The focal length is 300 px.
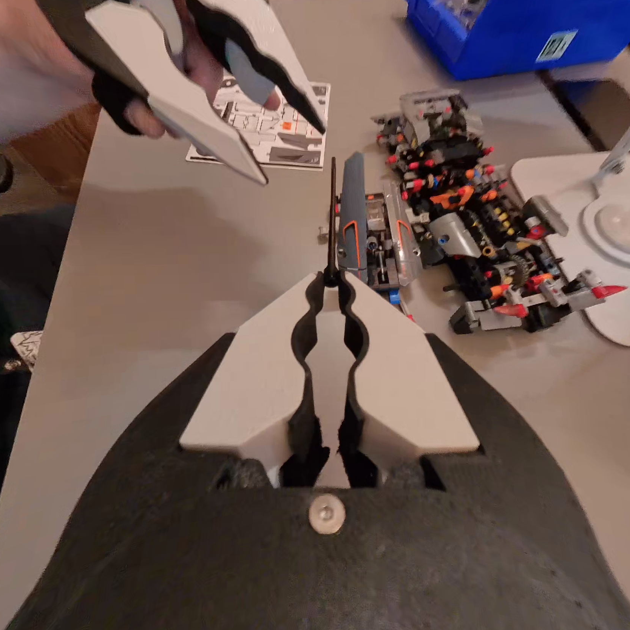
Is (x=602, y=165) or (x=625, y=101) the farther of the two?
(x=625, y=101)

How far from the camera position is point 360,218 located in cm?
21.0

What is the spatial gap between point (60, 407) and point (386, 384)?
26.1 cm

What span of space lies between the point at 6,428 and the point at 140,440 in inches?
12.35

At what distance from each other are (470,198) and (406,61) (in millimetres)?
294

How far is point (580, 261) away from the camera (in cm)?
27.7

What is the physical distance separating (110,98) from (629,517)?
1.378 ft

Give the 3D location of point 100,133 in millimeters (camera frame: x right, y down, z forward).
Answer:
(-241, -206, 349)

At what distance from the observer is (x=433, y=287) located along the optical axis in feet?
0.892

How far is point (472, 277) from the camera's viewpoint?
0.809ft

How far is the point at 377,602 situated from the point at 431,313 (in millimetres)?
243

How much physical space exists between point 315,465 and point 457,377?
16.8 centimetres

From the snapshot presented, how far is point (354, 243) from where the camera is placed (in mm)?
224

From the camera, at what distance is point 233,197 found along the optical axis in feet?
1.030

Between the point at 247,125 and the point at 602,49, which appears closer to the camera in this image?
the point at 247,125

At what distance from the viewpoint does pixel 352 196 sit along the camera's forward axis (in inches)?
7.82

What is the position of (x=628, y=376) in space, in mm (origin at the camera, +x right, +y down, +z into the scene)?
(257, 50, 237)

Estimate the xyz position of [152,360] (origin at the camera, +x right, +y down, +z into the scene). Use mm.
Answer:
(-127, 35, 248)

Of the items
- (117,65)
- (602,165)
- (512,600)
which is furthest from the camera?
(602,165)

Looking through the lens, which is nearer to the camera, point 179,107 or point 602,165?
point 179,107

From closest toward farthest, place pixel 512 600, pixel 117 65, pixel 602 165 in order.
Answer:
pixel 512 600, pixel 117 65, pixel 602 165

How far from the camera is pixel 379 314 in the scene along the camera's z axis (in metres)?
0.102

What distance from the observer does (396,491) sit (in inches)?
2.08
